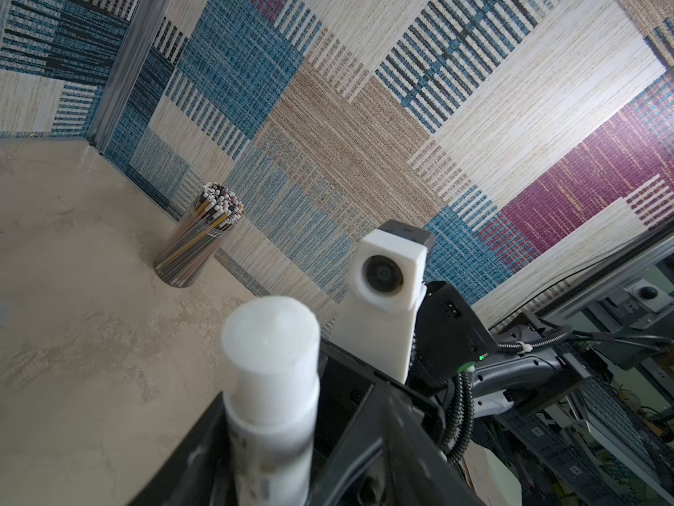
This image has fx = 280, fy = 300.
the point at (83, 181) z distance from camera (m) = 0.50
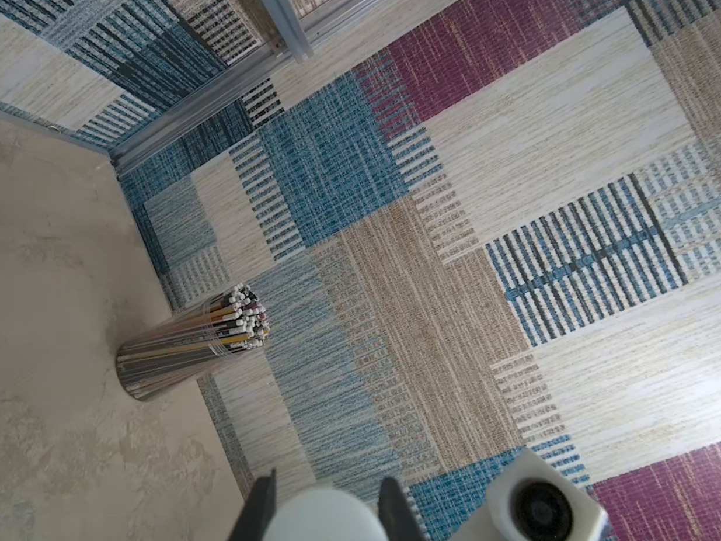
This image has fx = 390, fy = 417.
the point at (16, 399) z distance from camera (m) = 0.35
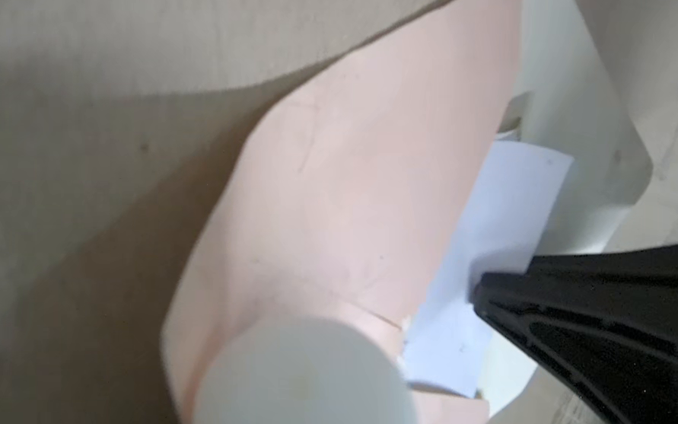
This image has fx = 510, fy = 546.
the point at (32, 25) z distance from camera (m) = 0.05
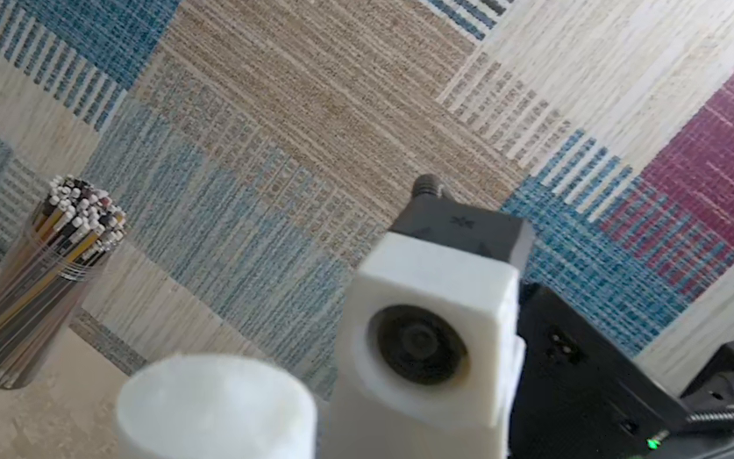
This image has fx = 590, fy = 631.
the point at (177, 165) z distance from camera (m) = 0.65
